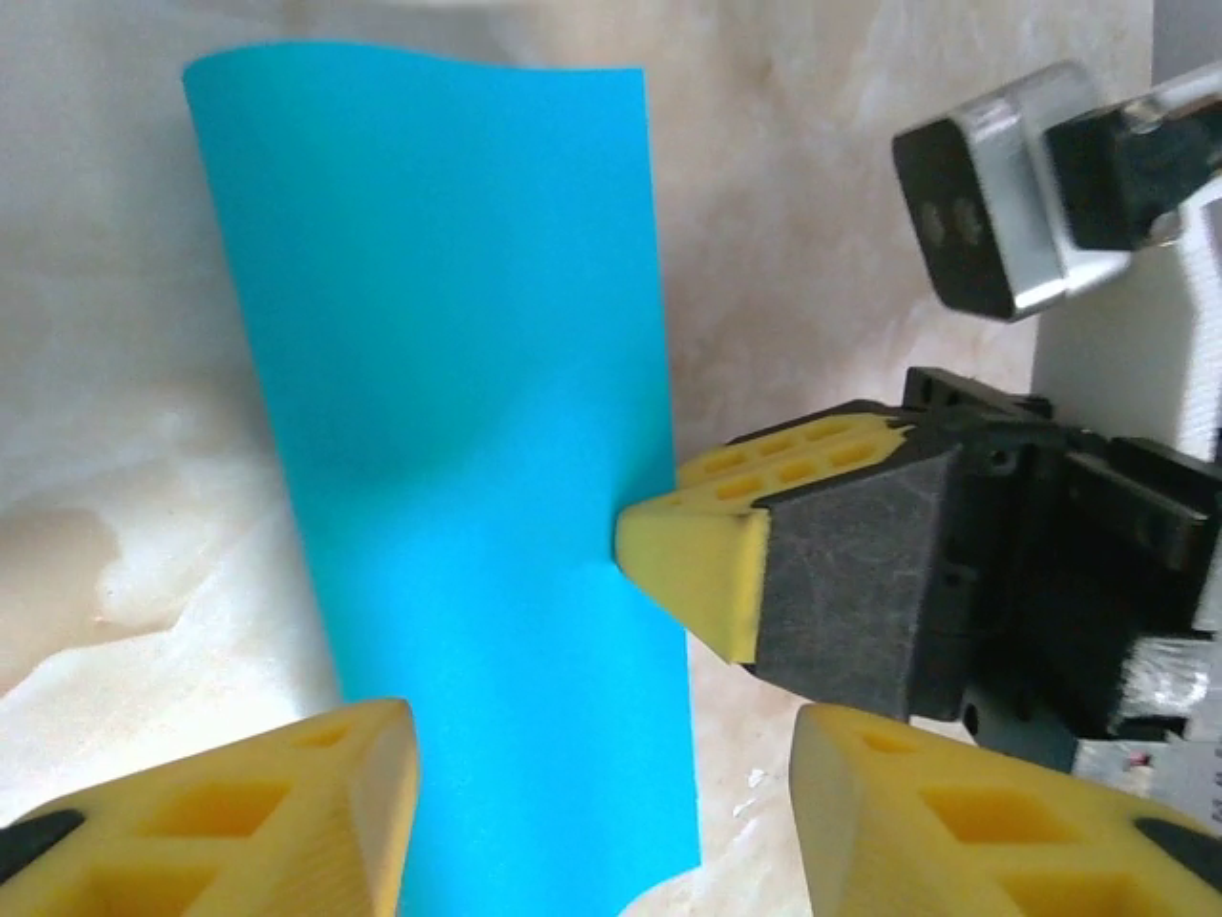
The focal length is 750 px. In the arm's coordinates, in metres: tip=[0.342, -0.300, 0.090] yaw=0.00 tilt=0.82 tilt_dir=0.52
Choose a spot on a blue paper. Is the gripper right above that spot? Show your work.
Blue paper: pixel (440, 220)
Spot straight below the gripper: (368, 622)
Gap right in the picture ≈ 0.010 m
Gap up in the picture ≈ 0.075 m
Picture right, in the arm's axes = (cos(yaw), sin(yaw)) = (cos(0.00), sin(0.00)) = (1.000, 0.000)
Picture up, in the arm's axes = (-sin(yaw), cos(yaw)) = (0.000, 1.000)
Move = gap right · picture right + gap up · picture up = 0.010 · (1.000, 0.000) + 0.075 · (0.000, 1.000) = (0.010, 0.075) m
Target = tip + move = (0.342, -0.300) + (0.010, 0.075) = (0.352, -0.225) m
Length of the move = √(0.010² + 0.075²) = 0.076 m
Lined up (within 0.02 m)? 0.076 ≥ 0.02, so no
